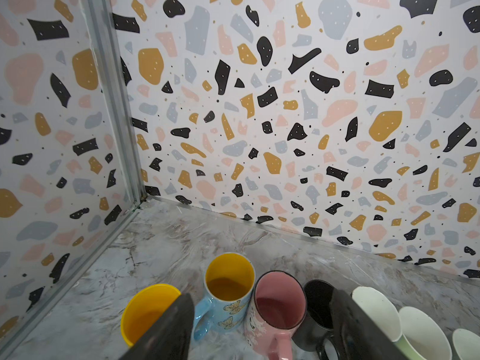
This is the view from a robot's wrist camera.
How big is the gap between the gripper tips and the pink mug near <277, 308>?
Roughly 339 mm.
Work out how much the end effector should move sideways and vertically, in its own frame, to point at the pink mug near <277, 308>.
31 mm to the right and 278 mm down.
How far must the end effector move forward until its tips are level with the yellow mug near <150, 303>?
Roughly 148 mm.
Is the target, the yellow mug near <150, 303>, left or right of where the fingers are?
Left.
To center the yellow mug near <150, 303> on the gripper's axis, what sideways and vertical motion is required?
174 mm to the left and 200 mm down.
